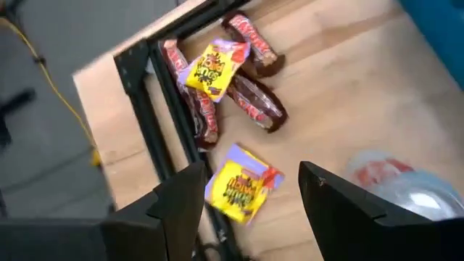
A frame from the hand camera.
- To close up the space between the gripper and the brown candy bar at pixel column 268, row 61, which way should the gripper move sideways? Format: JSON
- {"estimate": "right"}
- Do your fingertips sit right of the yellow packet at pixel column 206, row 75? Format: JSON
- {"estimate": true}
